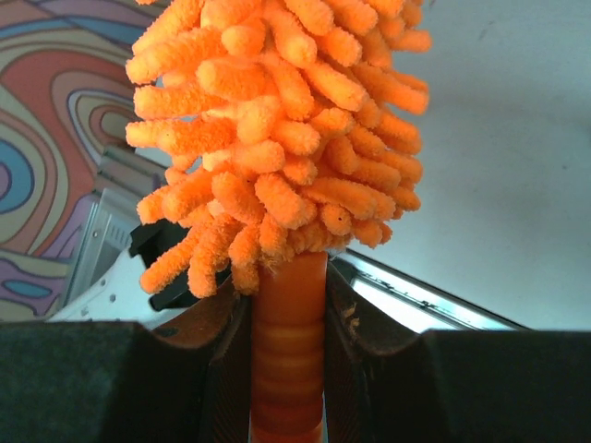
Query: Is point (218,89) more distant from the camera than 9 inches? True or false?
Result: false
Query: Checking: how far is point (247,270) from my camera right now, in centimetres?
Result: approximately 10.7 centimetres
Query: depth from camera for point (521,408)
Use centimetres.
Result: approximately 3.0 centimetres
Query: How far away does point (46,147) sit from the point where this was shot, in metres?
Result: approximately 0.467 metres
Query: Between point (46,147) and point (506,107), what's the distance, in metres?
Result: approximately 0.521 metres
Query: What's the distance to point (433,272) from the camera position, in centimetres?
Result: approximately 31.4 centimetres
